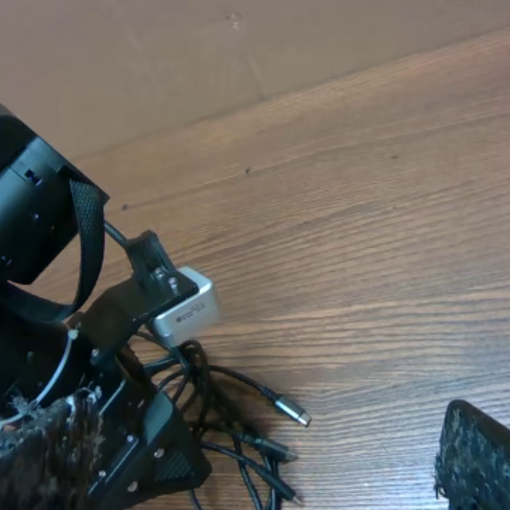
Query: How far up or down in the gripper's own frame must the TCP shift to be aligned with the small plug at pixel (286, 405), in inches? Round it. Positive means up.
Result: -7
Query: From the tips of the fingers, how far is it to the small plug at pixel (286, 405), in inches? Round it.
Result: 11
